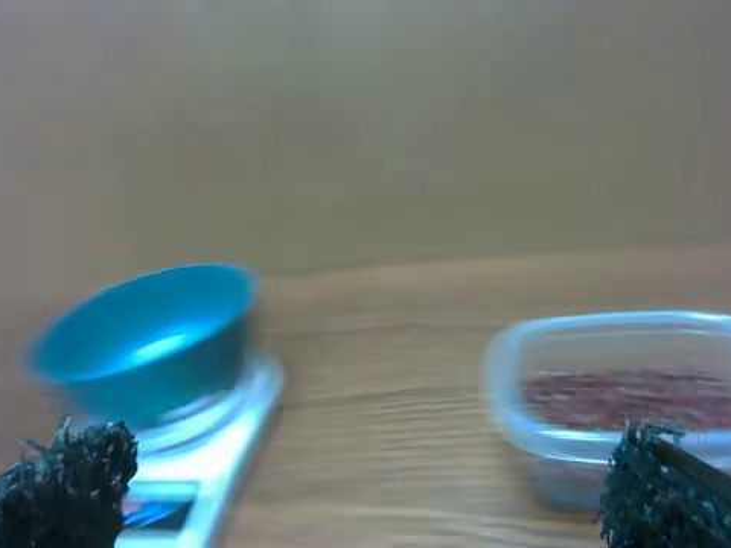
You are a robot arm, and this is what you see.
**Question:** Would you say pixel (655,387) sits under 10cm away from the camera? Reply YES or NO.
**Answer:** NO.

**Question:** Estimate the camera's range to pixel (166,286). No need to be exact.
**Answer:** 46cm.

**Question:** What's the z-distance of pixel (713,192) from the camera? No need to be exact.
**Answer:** 54cm.

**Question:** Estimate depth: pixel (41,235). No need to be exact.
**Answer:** 75cm.

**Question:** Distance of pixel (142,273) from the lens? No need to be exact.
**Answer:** 75cm.

